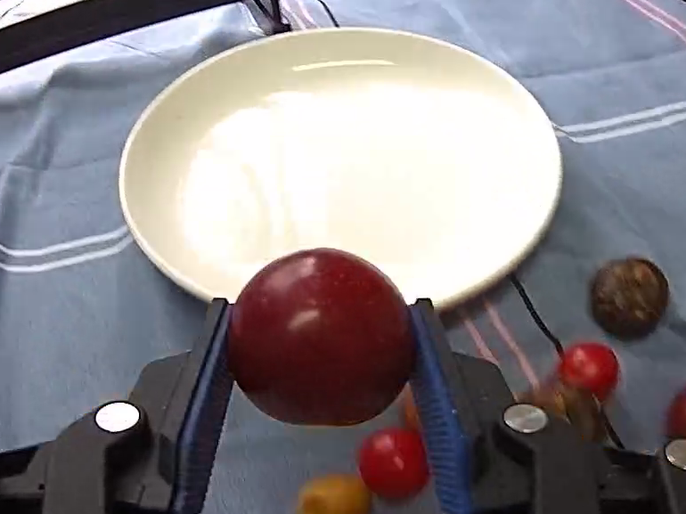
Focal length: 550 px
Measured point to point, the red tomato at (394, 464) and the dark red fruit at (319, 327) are 12.6 cm apart.
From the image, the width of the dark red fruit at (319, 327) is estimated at 3.6 cm.
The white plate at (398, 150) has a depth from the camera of 34.3 cm.
